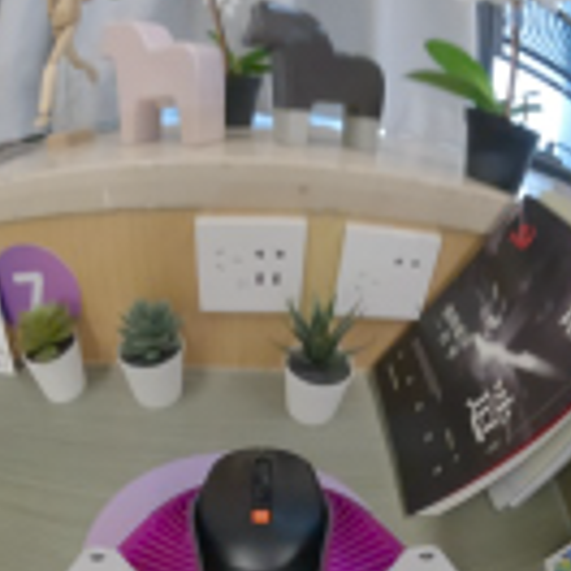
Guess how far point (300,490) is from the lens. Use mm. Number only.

116

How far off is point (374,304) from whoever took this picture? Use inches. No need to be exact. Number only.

14

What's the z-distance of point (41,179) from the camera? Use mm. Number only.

268

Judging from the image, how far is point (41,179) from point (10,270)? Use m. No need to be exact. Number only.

0.11

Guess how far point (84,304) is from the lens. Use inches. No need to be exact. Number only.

13

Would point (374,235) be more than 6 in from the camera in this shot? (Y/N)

Y

